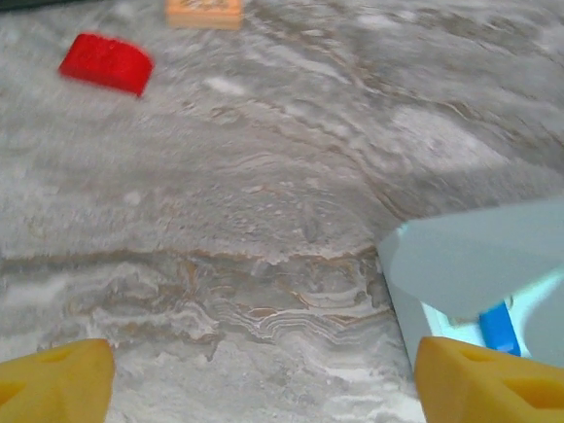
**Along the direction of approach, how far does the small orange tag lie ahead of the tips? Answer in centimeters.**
28.0 centimetres

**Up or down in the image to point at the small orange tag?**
Up

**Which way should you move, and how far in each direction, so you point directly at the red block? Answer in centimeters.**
11.3 centimetres to the left / 5.5 centimetres up

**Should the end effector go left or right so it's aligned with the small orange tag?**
Left

